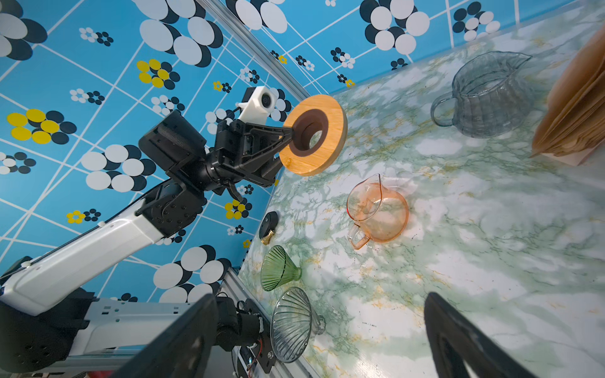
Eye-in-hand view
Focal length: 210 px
[request] the depth at the point at (503, 313) in cm? Tell me briefly.
[reply] Roughly 26.4 cm from the viewpoint.
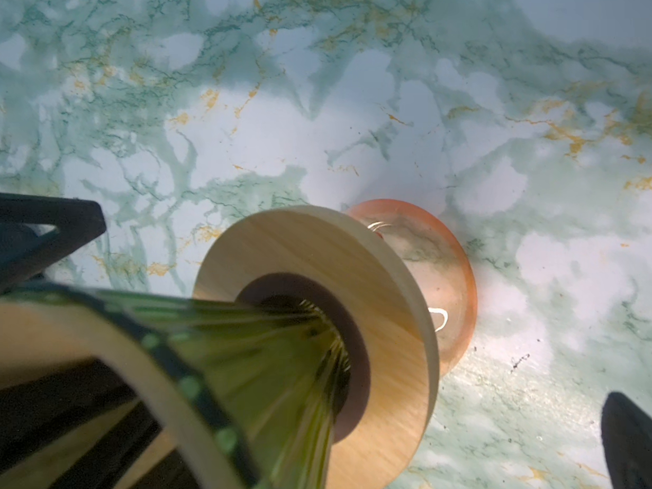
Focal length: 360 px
[request] the depth at the point at (73, 214) in cm? Tell me briefly.
[reply] Roughly 18.3 cm from the viewpoint.
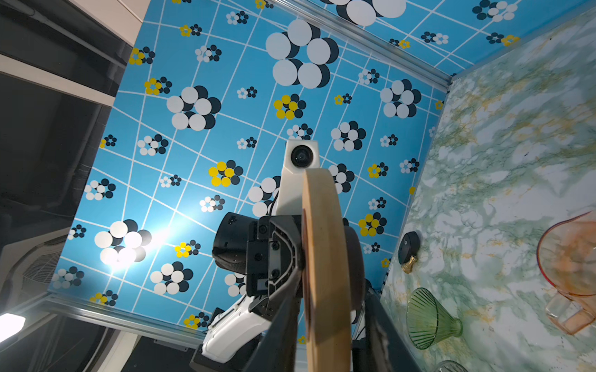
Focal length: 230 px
[request] the depth at the point at (408, 270) in cm? Tell me briefly.
[reply] Roughly 59.7 cm from the viewpoint.
